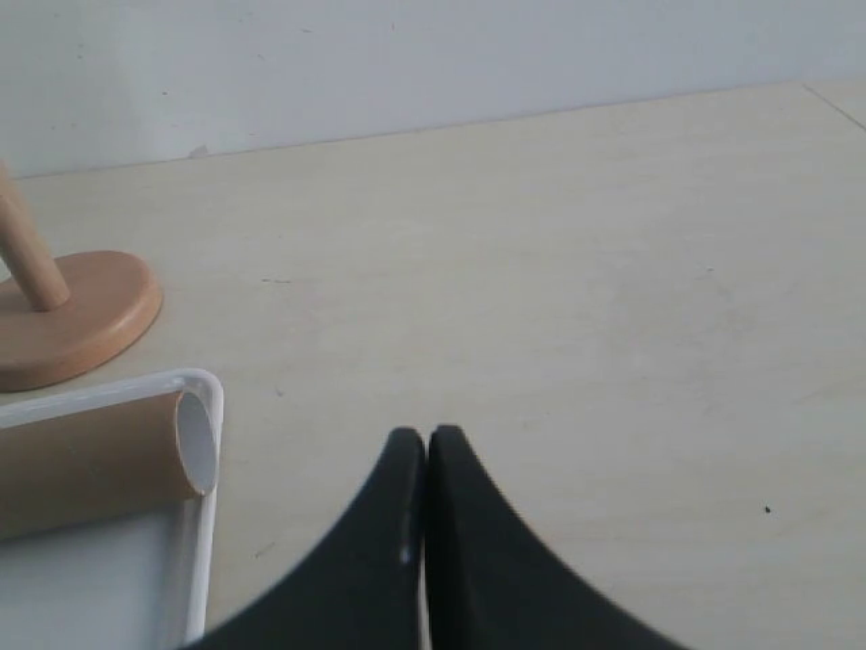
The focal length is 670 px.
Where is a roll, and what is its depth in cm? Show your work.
Position in the image: (142, 454)
Opposite edges: (91, 410), (112, 516)
Size in pixels = √((112 − 91)² + (516 − 410)²) = 108 px
True size ≈ 4.8 cm
Distance from the camera = focal length × true size ÷ size in pixels = 670 × 4.8 ÷ 108 = 29.8 cm
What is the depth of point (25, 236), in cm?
41.6
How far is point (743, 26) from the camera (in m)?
0.624
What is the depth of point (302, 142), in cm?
67.7
